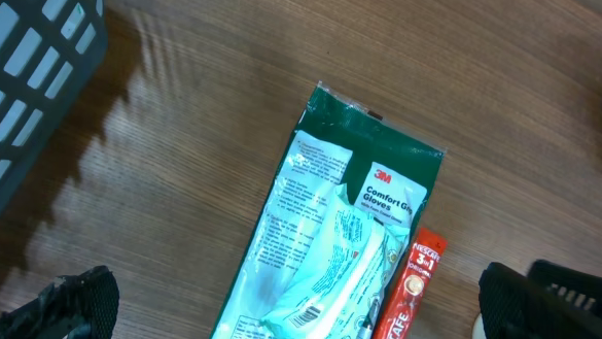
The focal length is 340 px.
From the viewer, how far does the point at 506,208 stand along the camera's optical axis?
333 millimetres

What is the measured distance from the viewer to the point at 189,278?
272mm

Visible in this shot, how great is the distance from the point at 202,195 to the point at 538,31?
1.323 ft

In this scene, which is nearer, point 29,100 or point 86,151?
point 29,100

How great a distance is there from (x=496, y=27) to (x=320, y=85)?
0.706 ft

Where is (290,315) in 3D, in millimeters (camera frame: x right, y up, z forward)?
(-7, -105, 240)

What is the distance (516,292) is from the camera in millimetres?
77

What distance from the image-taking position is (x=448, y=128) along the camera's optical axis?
1.089ft

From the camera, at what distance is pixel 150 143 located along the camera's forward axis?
0.917 feet

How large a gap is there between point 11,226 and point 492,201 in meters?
0.419

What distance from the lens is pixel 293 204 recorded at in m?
0.278

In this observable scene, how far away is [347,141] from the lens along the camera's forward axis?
293 millimetres

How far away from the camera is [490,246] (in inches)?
12.79

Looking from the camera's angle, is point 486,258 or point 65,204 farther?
point 486,258

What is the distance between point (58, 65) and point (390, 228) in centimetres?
27.4

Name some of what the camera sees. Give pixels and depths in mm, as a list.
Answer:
- printed barcode [306,315]: 241 mm

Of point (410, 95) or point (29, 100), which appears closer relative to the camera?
point (29, 100)

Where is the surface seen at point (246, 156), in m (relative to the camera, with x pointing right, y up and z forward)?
(-0.047, 0.012, 0.293)
